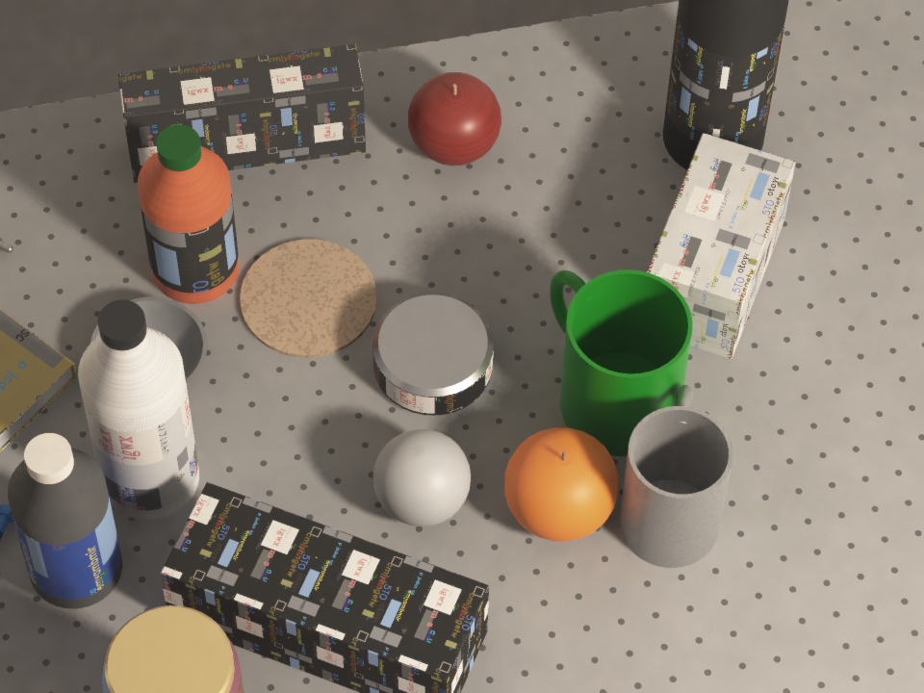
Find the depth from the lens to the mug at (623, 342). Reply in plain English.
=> 1.99 metres, roughly.
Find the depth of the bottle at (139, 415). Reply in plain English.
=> 1.81 metres, roughly.
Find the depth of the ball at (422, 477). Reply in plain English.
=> 1.89 metres, roughly.
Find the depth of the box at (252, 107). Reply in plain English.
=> 2.02 metres, roughly.
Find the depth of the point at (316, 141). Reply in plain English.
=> 2.07 metres, roughly.
